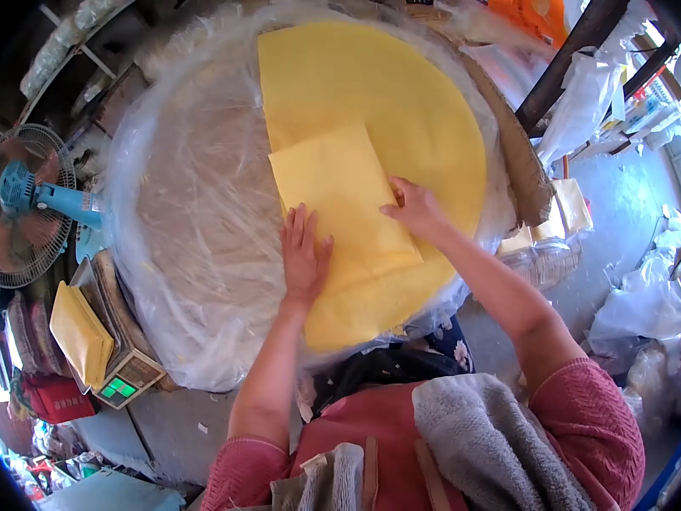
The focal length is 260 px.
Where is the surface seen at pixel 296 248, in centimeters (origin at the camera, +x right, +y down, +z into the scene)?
(-7.2, -1.1, 42.2)

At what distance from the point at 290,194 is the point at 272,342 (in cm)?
25.6

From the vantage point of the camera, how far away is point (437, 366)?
1.213 ft

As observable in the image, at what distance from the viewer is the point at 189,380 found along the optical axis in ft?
1.345

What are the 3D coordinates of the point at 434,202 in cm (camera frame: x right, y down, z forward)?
(13.5, -7.7, 35.9)

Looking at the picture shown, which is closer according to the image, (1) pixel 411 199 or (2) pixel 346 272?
(1) pixel 411 199

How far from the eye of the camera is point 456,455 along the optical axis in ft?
0.435

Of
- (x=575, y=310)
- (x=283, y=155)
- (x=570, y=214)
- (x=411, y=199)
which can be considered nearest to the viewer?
(x=411, y=199)

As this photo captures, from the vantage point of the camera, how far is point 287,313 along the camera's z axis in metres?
0.396

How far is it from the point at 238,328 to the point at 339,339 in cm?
18.4

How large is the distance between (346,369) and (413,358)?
0.137 m

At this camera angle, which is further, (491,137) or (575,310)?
(575,310)

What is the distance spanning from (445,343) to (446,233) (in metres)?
0.223

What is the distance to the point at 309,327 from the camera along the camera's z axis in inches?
17.52

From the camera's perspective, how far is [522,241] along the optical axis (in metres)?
0.676

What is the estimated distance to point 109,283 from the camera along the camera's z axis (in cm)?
42.3

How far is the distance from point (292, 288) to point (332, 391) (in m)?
0.220

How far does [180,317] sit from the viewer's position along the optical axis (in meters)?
0.445

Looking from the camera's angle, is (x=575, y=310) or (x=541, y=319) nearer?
(x=541, y=319)

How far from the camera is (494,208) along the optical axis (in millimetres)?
428

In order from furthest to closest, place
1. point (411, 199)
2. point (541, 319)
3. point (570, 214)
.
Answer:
1. point (570, 214)
2. point (411, 199)
3. point (541, 319)

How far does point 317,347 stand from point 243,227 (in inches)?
10.48

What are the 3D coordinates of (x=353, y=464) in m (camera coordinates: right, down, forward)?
(0.009, 0.156, 0.151)
